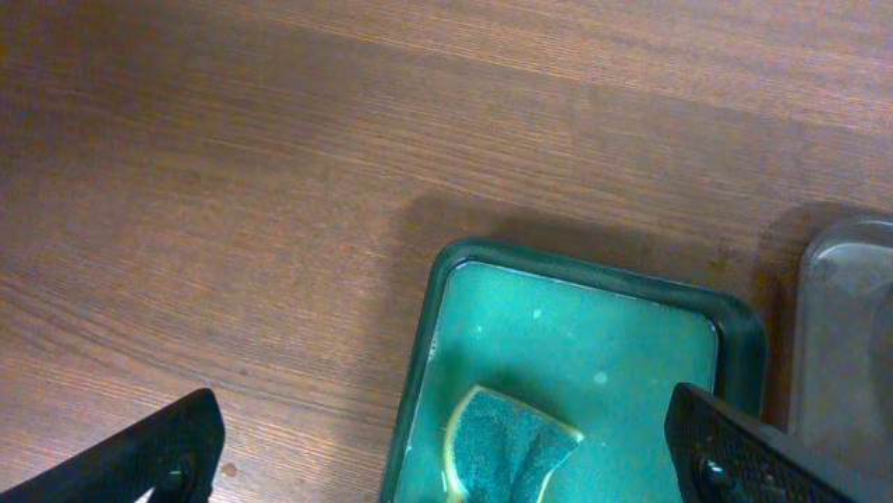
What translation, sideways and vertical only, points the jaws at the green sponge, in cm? I'd say 3.4 centimeters right and 13.0 centimeters down.
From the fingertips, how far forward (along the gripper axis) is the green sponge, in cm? Around 10.5 centimeters forward.
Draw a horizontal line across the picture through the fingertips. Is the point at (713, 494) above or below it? In the picture, the point at (713, 494) is below the fingertips.
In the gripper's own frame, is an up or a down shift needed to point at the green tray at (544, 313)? Shift down.
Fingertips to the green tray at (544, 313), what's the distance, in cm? 20.5 centimeters away.
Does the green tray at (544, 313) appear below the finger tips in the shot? No.
